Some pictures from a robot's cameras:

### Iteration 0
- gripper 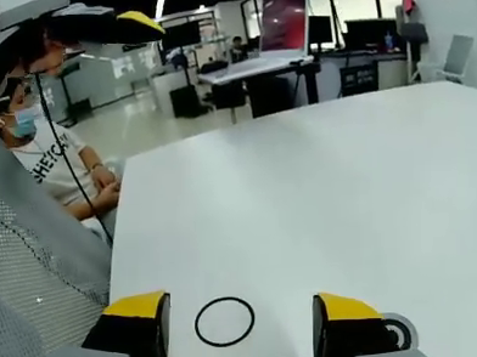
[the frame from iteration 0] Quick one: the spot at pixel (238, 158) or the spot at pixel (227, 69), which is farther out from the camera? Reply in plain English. My answer is the spot at pixel (227, 69).

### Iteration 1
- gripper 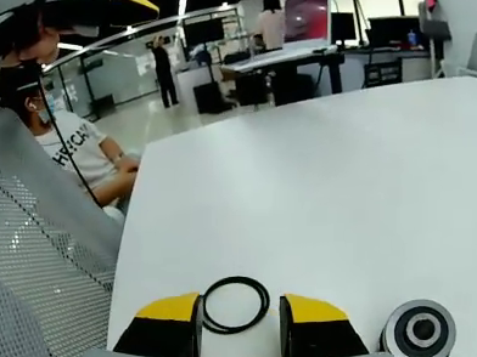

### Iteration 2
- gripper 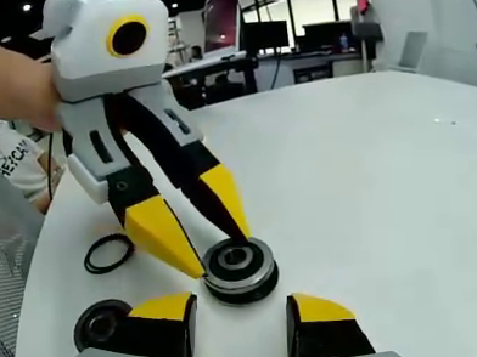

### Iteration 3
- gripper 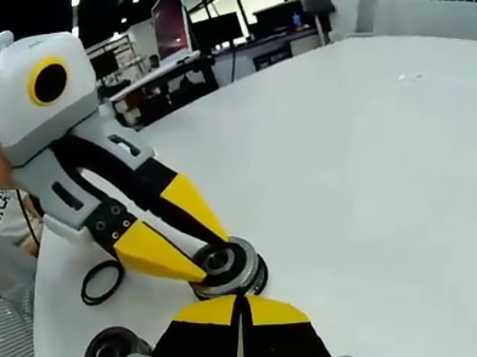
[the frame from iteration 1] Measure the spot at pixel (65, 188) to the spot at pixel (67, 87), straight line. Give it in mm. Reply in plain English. Best guess: 5336 millimetres.

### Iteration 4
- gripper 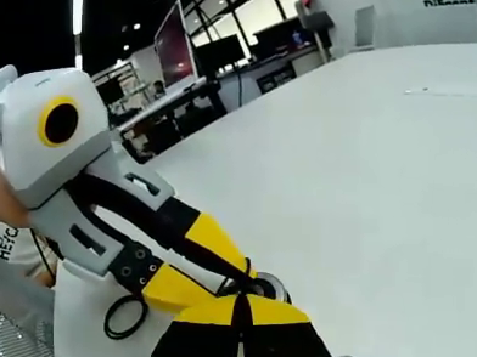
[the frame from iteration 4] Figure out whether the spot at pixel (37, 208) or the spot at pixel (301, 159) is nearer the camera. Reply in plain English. The spot at pixel (37, 208).

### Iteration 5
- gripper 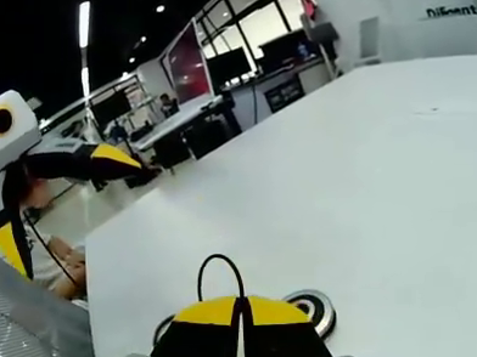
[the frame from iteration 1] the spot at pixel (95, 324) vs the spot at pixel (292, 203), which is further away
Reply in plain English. The spot at pixel (292, 203) is deeper.
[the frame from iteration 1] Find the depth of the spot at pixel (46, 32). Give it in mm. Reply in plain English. Roughly 181 millimetres from the viewpoint.
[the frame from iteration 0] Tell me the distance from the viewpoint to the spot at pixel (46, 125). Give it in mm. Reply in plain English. 762 millimetres.
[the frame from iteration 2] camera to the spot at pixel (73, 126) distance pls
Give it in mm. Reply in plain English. Approximately 126 millimetres.
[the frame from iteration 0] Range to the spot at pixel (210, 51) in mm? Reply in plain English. Around 4219 millimetres.
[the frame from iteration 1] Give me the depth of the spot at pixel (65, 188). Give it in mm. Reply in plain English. Maybe 226 millimetres.
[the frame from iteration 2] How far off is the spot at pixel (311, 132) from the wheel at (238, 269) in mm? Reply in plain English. Around 271 millimetres, point to point.
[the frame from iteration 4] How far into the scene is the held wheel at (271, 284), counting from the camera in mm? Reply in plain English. The depth is 133 millimetres.
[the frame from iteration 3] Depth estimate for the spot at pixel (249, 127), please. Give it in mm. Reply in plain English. Roughly 346 millimetres.
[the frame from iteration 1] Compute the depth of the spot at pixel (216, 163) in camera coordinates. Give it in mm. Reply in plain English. About 353 millimetres.
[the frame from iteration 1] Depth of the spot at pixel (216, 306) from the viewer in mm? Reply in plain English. Looks like 154 millimetres.
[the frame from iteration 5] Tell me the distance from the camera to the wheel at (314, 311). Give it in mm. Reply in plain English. That's 143 millimetres.
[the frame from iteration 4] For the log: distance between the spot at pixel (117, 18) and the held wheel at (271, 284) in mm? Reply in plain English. Roughly 4543 millimetres.
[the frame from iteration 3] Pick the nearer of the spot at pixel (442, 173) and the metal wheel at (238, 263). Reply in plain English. The metal wheel at (238, 263) is nearer the lens.
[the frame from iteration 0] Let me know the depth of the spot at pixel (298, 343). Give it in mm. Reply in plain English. Its depth is about 142 millimetres.
